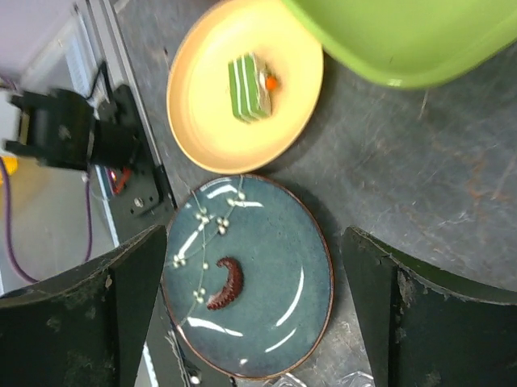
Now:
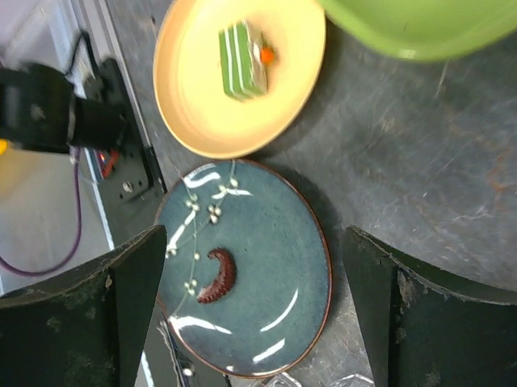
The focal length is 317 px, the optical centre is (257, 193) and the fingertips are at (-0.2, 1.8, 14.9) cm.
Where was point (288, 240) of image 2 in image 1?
[292, 248]
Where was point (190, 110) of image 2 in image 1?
[200, 131]
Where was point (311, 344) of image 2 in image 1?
[315, 344]
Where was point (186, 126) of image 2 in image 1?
[196, 145]
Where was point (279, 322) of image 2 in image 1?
[285, 324]
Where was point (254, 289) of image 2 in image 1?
[260, 295]
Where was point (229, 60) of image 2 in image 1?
[237, 87]
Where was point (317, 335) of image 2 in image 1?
[320, 335]
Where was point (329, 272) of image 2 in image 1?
[331, 275]
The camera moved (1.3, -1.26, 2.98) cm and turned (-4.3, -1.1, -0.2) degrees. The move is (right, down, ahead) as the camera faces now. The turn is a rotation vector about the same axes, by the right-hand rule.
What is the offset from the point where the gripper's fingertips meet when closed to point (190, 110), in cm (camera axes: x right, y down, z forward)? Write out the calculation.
In image 1: (200, 131)
Lens distortion: small
With the camera's turn undone = (200, 131) rotated by (4.3, 1.1, 0.2) degrees = (206, 106)
Shift in x = 206 - 190 = 16 px
Pixels from centre = 206 - 257 = -51 px
Depth = (focal length × move right - pixels from centre × move ahead) / shift = (317 × 1.3 - (-51) × 2.98) / 16 = (412.1 - (-151.98)) / 16 = 564.08 / 16 = 35.3 cm
Right of the camera = (x - centre x) × depth / focal length = (190 - 257) × 35.3 / 317 = -7.5 cm
Down from the camera = (y - centre y) × depth / focal length = (110 - 193) × 35.3 / 317 = -9.2 cm
From the fingertips = (right, down, depth) - fingertips = (-7.5, -9.2, 35.3) - (-0.2, 1.8, 14.9) = (-7.3, -11.0, 20.4) cm
Is that point where the fingertips would close? no
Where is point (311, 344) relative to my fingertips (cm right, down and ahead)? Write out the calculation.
In image 1: (315, 344)
Lens distortion: small
With the camera's turn undone = (315, 344) rotated by (4.3, 1.1, 0.2) degrees = (319, 316)
Shift in y = 316 - 344 = -28 px
Pixels from centre = 316 - 193 = 123 px
Depth = (focal length × move down - pixels from centre × move ahead) / shift = (317 × (-1.26) - 123 × 2.98) / (-28) = (-399.42 - 366.54) / (-28) = -765.96 / (-28) = 27.4 cm
Right of the camera ≈ 4.7 cm
Down from the camera ≈ 13.2 cm
From the fingertips = (right, down, depth) - fingertips = (4.7, 13.2, 27.4) - (-0.2, 1.8, 14.9) = (4.9, 11.4, 12.5) cm
Is that point where the fingertips would close? no
